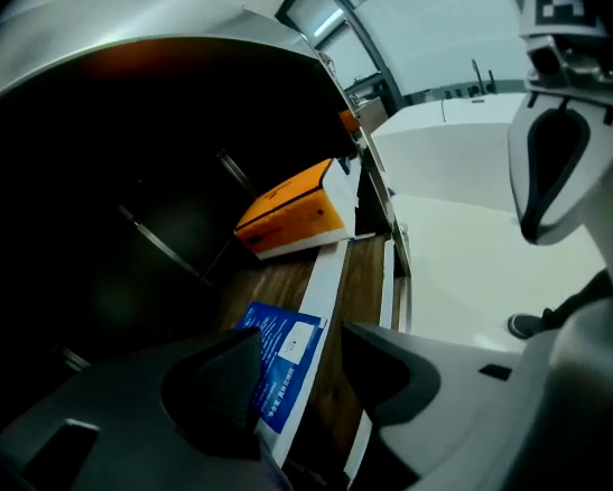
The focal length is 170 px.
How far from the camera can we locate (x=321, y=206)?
0.527 feet

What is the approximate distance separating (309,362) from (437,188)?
4.719 ft

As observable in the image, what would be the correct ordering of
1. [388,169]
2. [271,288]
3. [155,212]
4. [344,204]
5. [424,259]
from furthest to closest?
[388,169] > [424,259] > [155,212] > [271,288] > [344,204]

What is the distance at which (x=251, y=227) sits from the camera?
214mm

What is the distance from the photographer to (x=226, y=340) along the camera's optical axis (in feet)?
0.203

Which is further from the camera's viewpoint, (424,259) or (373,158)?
(424,259)

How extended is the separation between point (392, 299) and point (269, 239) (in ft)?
1.250

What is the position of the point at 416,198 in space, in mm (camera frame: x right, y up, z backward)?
(893, 377, -1225)

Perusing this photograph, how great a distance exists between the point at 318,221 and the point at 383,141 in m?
1.355

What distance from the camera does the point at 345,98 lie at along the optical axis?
0.307 m

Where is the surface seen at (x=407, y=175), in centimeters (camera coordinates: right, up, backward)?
(80.9, 55.8, -119.5)

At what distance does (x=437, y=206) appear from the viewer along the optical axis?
1047mm

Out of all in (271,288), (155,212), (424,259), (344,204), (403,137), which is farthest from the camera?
(403,137)

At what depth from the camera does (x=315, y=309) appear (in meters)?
0.158

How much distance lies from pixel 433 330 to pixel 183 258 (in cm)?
97.2

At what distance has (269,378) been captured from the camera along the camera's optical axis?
0.119 meters

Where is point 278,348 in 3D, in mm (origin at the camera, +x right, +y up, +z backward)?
(-24, -92, -137)

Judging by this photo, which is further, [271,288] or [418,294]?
[418,294]

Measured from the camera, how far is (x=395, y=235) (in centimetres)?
56.7

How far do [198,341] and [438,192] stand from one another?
4.941ft

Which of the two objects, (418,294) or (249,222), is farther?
(418,294)

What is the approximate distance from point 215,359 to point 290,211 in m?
0.149

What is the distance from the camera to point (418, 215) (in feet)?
3.594
